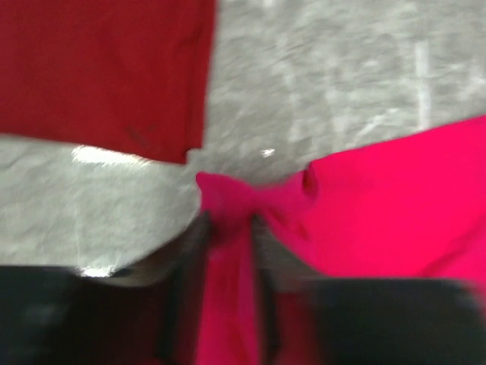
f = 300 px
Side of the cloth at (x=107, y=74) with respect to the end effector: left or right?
The cloth at (x=107, y=74)? left.

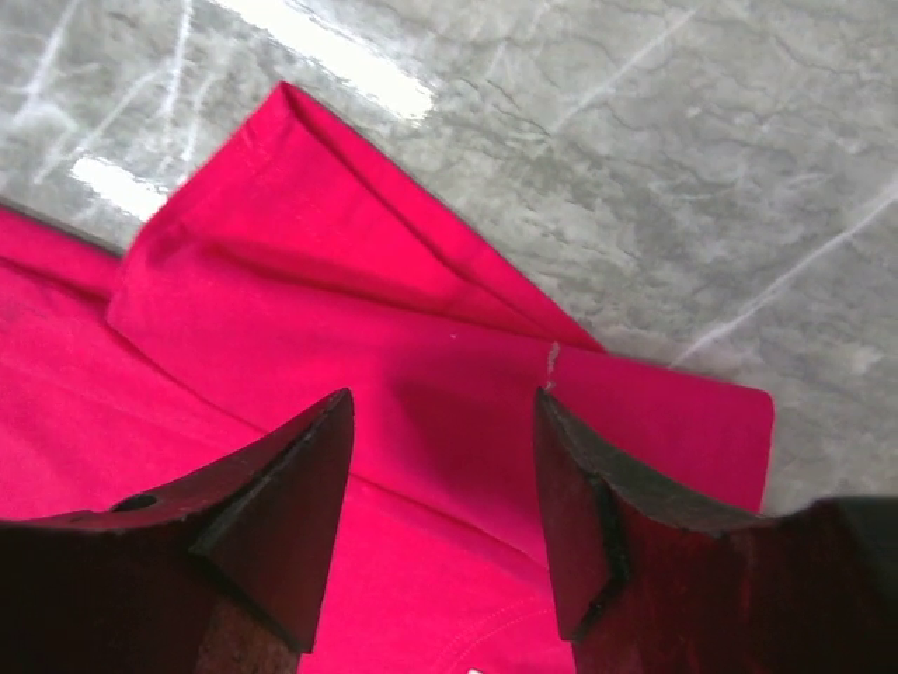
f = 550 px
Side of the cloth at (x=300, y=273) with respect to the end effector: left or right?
The cloth at (x=300, y=273)? left.

